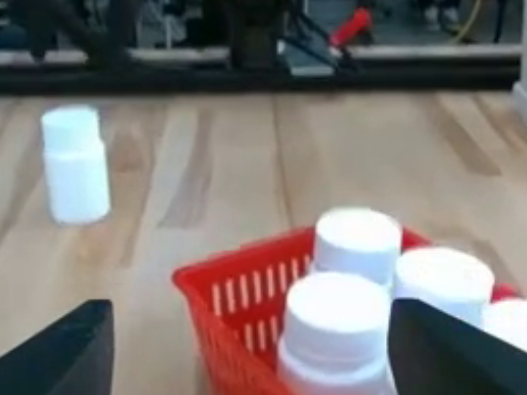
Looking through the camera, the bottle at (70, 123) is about 414 mm away.
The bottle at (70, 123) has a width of 37 mm.
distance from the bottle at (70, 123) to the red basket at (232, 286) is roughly 178 mm
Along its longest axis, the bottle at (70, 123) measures 77 mm.
